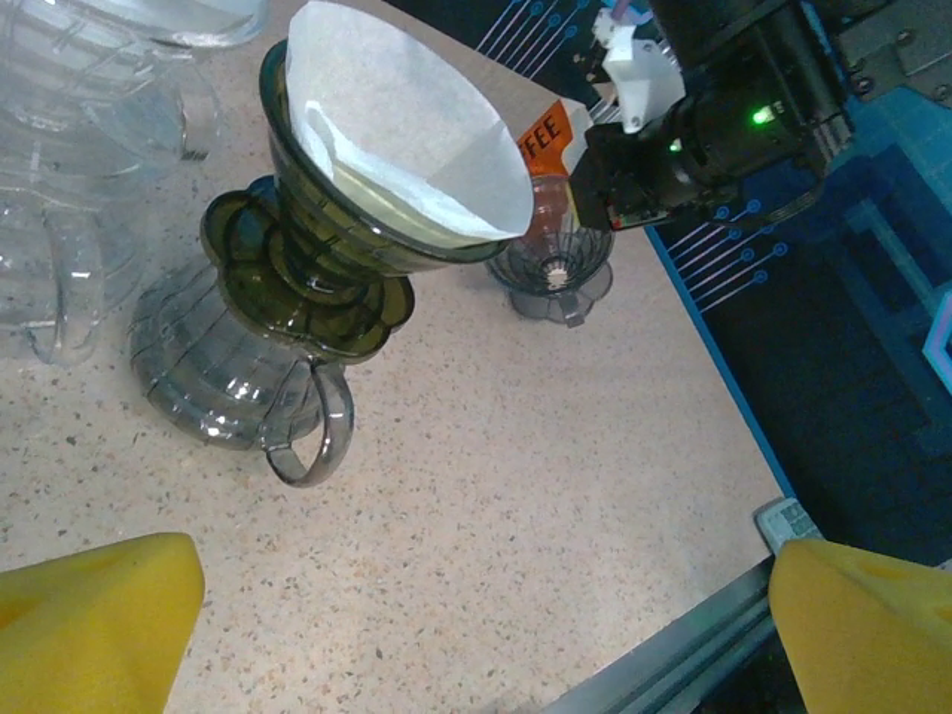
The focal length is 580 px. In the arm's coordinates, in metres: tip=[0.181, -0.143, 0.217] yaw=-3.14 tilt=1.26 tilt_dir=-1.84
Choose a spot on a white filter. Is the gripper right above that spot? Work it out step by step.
White filter: at (402, 127)
Where the gripper would land: (130, 713)
Offset right in the image ~ -0.007 m (measured in the arm's xy plane; from this camera angle, the point appears right of the landing spot)
Offset up in the image ~ 0.193 m
Image right, in the arm's axes = (cos(yaw), sin(yaw)) = (cos(-3.14), sin(-3.14)) = (-1.000, -0.002)
Image up, in the arm's axes = (-sin(yaw), cos(yaw)) = (0.002, -1.000)
Move = offset right * image right + offset up * image up = -0.007 * (-1.000, -0.002) + 0.193 * (0.002, -1.000) = (0.007, -0.193) m
New position = tip + move = (0.181, -0.143) + (0.007, -0.193) = (0.188, -0.336) m
Distance to move = sqrt(0.007**2 + (-0.193)**2) = 0.193 m
Lined up (within 0.02 m)? 0.193 >= 0.02, so no
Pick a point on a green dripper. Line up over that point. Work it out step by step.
Green dripper: at (320, 222)
Where the gripper would land: (130, 713)
Offset right in the image ~ -0.025 m (measured in the arm's xy plane; from this camera angle, the point appears right of the landing spot)
Offset up in the image ~ 0.124 m
Image right, in the arm's axes = (cos(yaw), sin(yaw)) = (cos(-3.14), sin(-3.14)) = (-1.000, -0.002)
Image up, in the arm's axes = (-sin(yaw), cos(yaw)) = (0.002, -1.000)
Move = offset right * image right + offset up * image up = -0.025 * (-1.000, -0.002) + 0.124 * (0.002, -1.000) = (0.025, -0.124) m
New position = tip + move = (0.181, -0.143) + (0.025, -0.124) = (0.206, -0.267) m
Distance to move = sqrt(0.025**2 + (-0.124)**2) = 0.126 m
Already lined up (within 0.02 m)? 0.126 >= 0.02, so no
